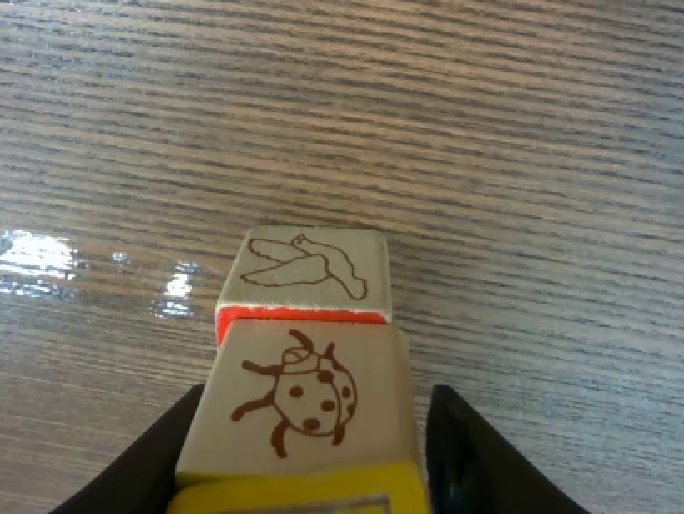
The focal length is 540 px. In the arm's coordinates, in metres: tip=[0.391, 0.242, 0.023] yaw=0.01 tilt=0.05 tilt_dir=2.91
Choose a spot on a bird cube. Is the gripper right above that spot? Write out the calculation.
Bird cube: at (307, 274)
Where the gripper would land: (331, 306)
Error right in the image ≈ -0.004 m
Error up in the image ≈ 0.020 m
Image right, in the arm's axes = (cos(yaw), sin(yaw)) = (cos(0.01), sin(0.01)) = (1.000, 0.010)
Image up, in the arm's axes = (-sin(yaw), cos(yaw)) = (-0.010, 1.000)
Move = error right × image right + error up × image up = -0.004 × (1.000, 0.010) + 0.020 × (-0.010, 1.000) = (-0.004, 0.020) m
New position = tip + move = (0.391, 0.242) + (-0.004, 0.020) = (0.387, 0.262) m
Length of the move = √((-0.004)² + 0.020²) = 0.02040 m
Lined up (within 0.02 m)? 0.02040 ≥ 0.02, so no
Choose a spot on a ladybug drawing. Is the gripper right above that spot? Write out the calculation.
Ladybug drawing: at (312, 396)
Where the gripper would land: (331, 306)
Error right in the image ≈ -0.001 m
Error up in the image ≈ 0.015 m (measured parallel to the ground, though from here the point appears below the landing spot)
Image right, in the arm's axes = (cos(yaw), sin(yaw)) = (cos(0.01), sin(0.01)) = (1.000, 0.010)
Image up, in the arm's axes = (-sin(yaw), cos(yaw)) = (-0.010, 1.000)
Move = error right × image right + error up × image up = -0.001 × (1.000, 0.010) + 0.015 × (-0.010, 1.000) = (-0.001, 0.015) m
New position = tip + move = (0.391, 0.242) + (-0.001, 0.015) = (0.390, 0.257) m
Length of the move = √((-0.001)² + 0.015²) = 0.015 m
Lined up (within 0.02 m)? 0.015 < 0.02, so yes
